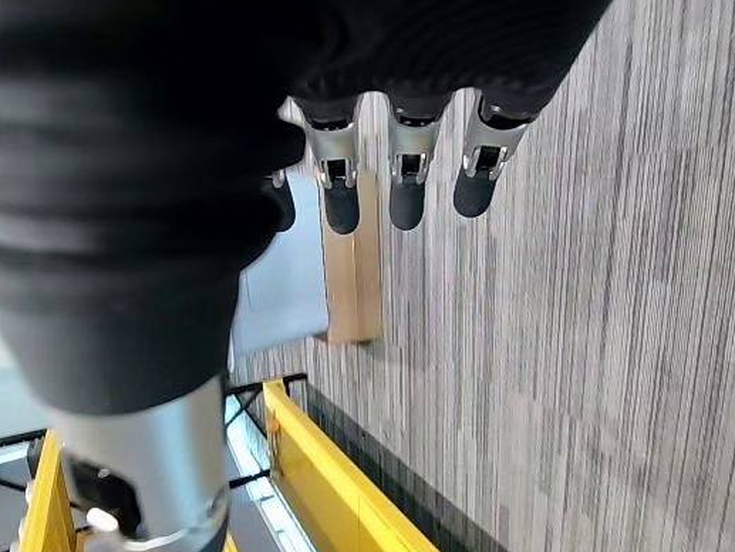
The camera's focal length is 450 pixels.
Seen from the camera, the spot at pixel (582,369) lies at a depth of 26.6 in.
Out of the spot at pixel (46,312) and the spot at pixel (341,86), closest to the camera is the spot at pixel (46,312).
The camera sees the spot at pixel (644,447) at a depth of 24.2 in.
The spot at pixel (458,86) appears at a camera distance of 3.0 in.
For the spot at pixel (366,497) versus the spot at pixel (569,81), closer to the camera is the spot at pixel (569,81).
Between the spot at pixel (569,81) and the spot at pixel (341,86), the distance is 25.5 in.
